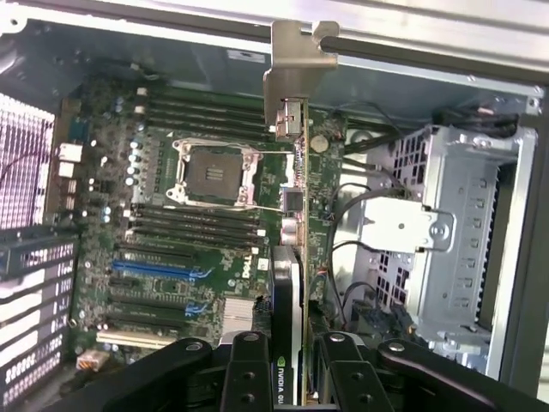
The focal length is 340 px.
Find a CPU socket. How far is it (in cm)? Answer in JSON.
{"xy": [216, 171], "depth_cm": 38.3}
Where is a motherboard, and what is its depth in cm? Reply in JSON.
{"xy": [190, 193], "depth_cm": 38.3}
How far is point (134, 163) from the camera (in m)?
0.380
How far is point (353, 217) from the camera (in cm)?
40.3
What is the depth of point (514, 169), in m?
0.303
